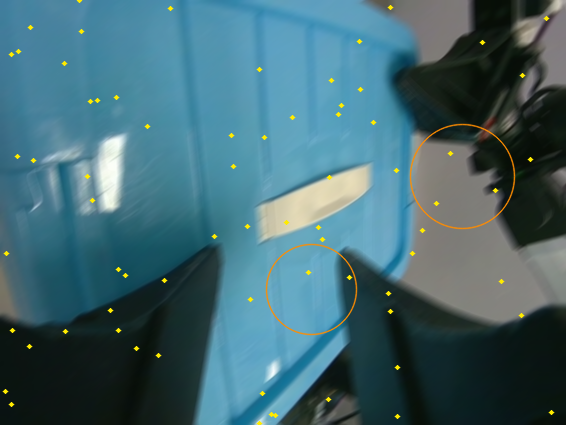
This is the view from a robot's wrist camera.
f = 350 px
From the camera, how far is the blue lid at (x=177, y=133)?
12.4 centimetres
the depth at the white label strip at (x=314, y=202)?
20.9 centimetres
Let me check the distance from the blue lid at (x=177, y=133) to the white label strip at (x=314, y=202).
10.4 centimetres
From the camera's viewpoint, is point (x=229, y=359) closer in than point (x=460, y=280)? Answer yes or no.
yes
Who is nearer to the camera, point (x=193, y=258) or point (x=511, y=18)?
point (x=193, y=258)
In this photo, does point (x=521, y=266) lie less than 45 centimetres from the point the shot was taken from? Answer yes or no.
no
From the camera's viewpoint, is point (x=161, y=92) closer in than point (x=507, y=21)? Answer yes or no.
yes
